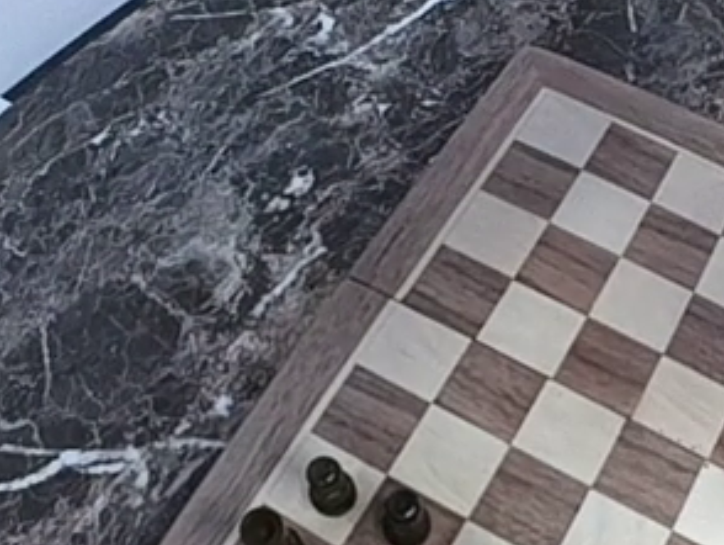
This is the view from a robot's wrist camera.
Report the depth value at the spot at pixel (x=318, y=188). In meters, please. Answer: The camera sees the spot at pixel (x=318, y=188) at a depth of 0.374 meters.
Report the depth value at the spot at pixel (x=695, y=3). In meters, please. Answer: The camera sees the spot at pixel (x=695, y=3) at a depth of 0.428 meters.
Report the depth value at the spot at pixel (x=710, y=509). In meters, please. Answer: The camera sees the spot at pixel (x=710, y=509) at a depth of 0.255 meters.
Report the depth value at the spot at pixel (x=28, y=245). In meters, please. Answer: The camera sees the spot at pixel (x=28, y=245) at a depth of 0.375 meters.
Report the depth value at the spot at pixel (x=274, y=435). In meters, please. Answer: The camera sees the spot at pixel (x=274, y=435) at a depth of 0.286 meters.
Report the depth value at the spot at pixel (x=611, y=112). In meters, please. Answer: The camera sees the spot at pixel (x=611, y=112) at a depth of 0.345 meters.
i need the depth for the spot at pixel (x=648, y=336)
In meters, please. Answer: By my estimate, the spot at pixel (x=648, y=336) is 0.290 meters from the camera.
